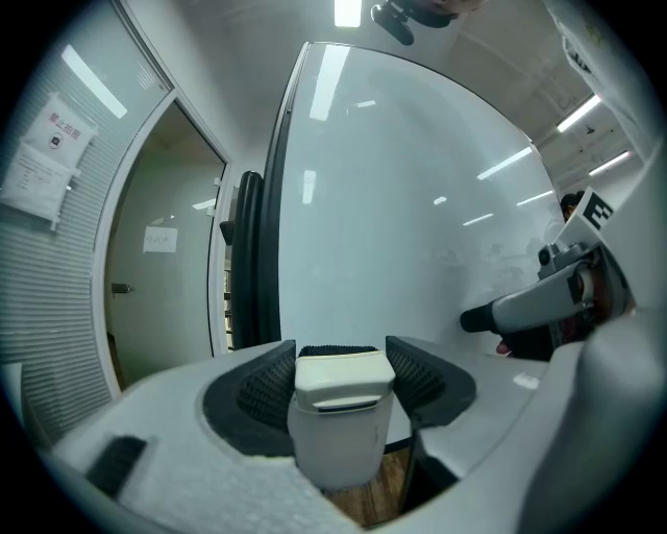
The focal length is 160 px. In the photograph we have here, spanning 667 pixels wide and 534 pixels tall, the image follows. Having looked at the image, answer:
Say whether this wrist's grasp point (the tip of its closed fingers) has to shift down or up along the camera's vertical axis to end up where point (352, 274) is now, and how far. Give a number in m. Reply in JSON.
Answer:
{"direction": "up", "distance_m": 0.046}

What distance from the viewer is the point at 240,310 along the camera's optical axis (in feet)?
0.366

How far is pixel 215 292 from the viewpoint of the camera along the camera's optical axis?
1157mm

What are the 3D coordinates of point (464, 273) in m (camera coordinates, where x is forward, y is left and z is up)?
(0.159, -0.155, -0.009)

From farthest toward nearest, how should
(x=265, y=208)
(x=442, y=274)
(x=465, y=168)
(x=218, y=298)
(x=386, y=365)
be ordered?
(x=218, y=298) > (x=465, y=168) > (x=442, y=274) > (x=265, y=208) > (x=386, y=365)

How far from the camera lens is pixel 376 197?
15.4 cm

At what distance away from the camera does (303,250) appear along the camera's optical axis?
13.8 cm

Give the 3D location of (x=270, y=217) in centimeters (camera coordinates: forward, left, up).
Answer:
(13.4, 6.0, 4.4)

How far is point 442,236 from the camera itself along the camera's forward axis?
0.160 meters

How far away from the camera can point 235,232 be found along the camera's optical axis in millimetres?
119

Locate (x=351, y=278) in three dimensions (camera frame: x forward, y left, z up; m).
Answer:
(0.141, -0.014, -0.012)

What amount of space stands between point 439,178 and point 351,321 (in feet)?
0.683

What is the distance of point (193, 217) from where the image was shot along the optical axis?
97.6 centimetres

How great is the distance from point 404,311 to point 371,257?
0.207 feet

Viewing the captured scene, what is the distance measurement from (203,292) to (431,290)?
5.153ft

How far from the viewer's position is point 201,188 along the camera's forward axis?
1016mm

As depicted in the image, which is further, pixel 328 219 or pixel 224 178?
pixel 224 178

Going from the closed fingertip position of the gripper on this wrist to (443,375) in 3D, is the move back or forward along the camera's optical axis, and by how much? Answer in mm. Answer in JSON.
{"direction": "back", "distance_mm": 61}

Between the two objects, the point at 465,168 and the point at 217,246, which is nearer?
the point at 465,168

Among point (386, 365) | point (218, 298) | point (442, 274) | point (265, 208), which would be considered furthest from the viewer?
point (218, 298)

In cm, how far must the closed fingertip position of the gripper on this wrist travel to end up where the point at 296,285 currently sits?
6.1

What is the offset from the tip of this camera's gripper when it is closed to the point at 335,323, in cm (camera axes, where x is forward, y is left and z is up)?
(2.4, 0.9, 0.2)

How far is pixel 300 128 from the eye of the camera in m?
0.153

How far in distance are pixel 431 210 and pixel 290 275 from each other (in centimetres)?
17.2

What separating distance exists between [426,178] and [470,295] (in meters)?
0.155

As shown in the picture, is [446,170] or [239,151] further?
[239,151]
